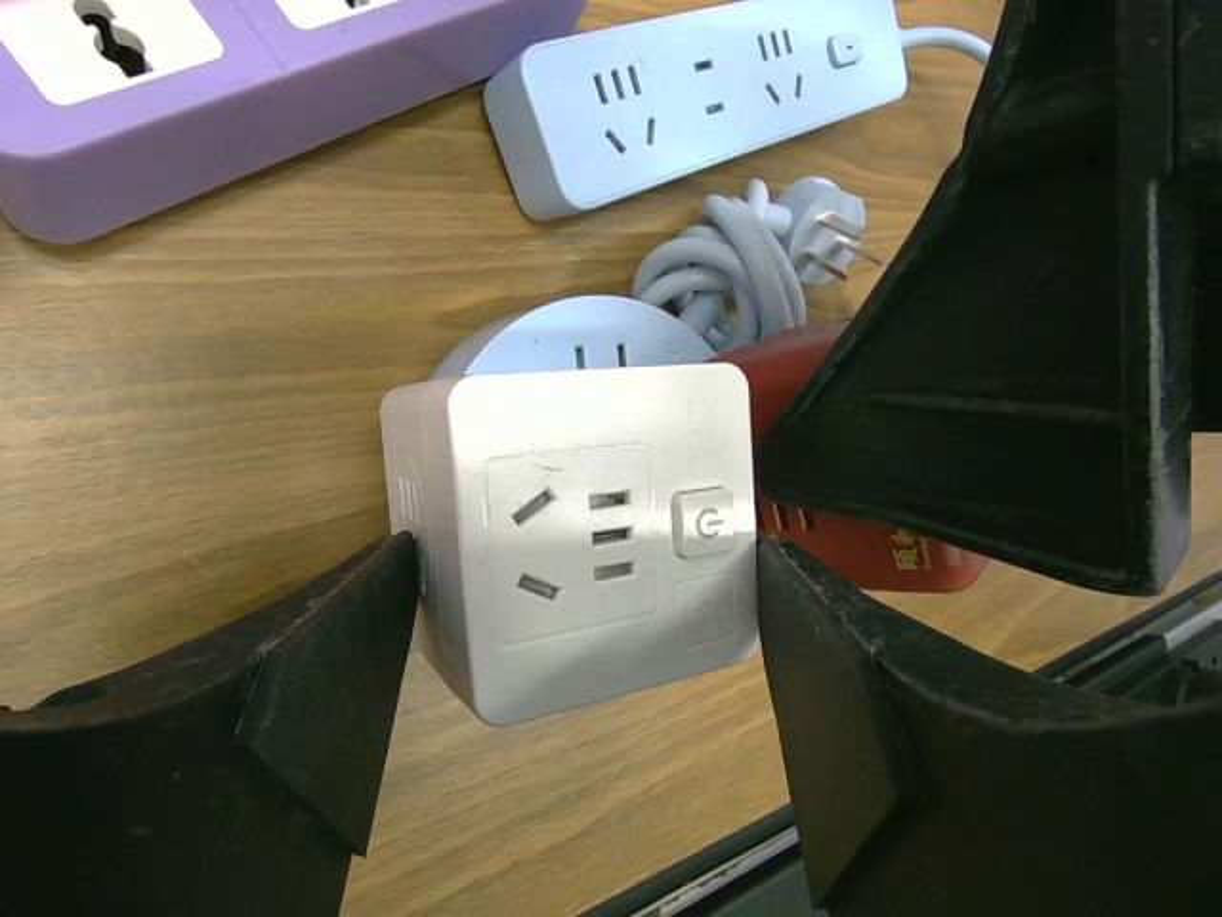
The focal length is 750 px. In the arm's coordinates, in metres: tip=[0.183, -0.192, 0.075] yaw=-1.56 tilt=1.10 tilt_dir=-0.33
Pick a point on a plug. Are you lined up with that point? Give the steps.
Plug: at (575, 505)
Going straight down, the gripper lands at: (586, 550)
Offset right in the picture: about -0.015 m
Offset up in the picture: about 0.007 m
Picture right, in the arm's axes = (cos(yaw), sin(yaw)) = (cos(-1.56), sin(-1.56)) = (0.011, -1.000)
Picture up, in the arm's axes = (-sin(yaw), cos(yaw)) = (1.000, 0.011)
Move = offset right * picture right + offset up * picture up = -0.015 * (0.011, -1.000) + 0.007 * (1.000, 0.011) = (0.007, 0.015) m
New position = tip + move = (0.183, -0.192) + (0.007, 0.015) = (0.190, -0.177) m
Length of the move = sqrt(0.007^2 + 0.015^2) = 0.017 m
Lined up (within 0.02 m)? 0.017 < 0.02, so yes
